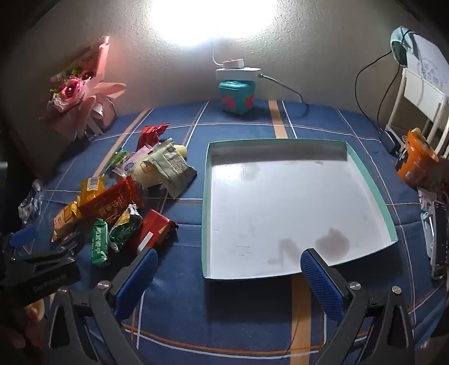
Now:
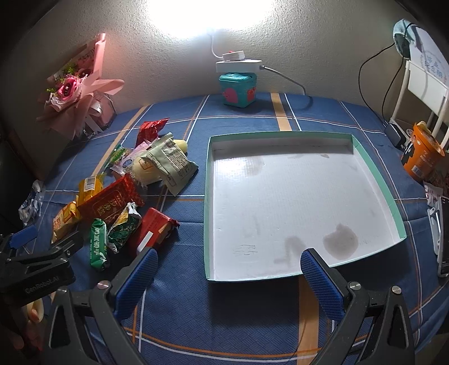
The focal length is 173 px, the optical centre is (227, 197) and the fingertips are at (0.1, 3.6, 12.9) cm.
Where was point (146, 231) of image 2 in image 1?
[146, 231]
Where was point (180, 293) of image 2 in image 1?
[177, 291]
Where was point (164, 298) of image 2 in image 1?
[162, 296]
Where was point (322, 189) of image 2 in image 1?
[316, 194]
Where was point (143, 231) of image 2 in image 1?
[144, 231]
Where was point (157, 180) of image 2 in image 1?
[157, 183]
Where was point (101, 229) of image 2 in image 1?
[102, 229]
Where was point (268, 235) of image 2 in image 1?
[262, 237]
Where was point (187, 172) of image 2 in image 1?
[187, 176]
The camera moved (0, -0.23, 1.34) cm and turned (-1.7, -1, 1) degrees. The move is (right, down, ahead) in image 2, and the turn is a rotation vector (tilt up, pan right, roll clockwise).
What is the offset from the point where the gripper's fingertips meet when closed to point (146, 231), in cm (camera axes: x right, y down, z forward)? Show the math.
Same point in image 1: (146, 231)
Lens distortion: small
Corrected for the turn = (146, 231) rotated by (1.7, 1, -1) degrees = (151, 227)
Parallax in x = 151 − 146 = 5 px, too small to triangulate
Depth ≈ 20.7 cm
Right of the camera ≈ -10.7 cm
Down from the camera ≈ 4.4 cm
Offset = (right, down, depth) − fingertips = (-10.7, 4.4, 20.7) − (0.1, 3.6, 12.9) = (-10.8, 0.8, 7.8) cm
Is that point where the fingertips would close? no
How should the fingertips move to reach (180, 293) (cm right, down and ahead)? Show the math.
Same point in image 1: (177, 291)
Lens distortion: too large to triangulate
Depth ≈ 18.1 cm
Right of the camera ≈ -5.7 cm
Down from the camera ≈ 11.6 cm
Offset = (right, down, depth) − fingertips = (-5.7, 11.6, 18.1) − (0.1, 3.6, 12.9) = (-5.8, 8.0, 5.2) cm
Is that point where the fingertips would close? no
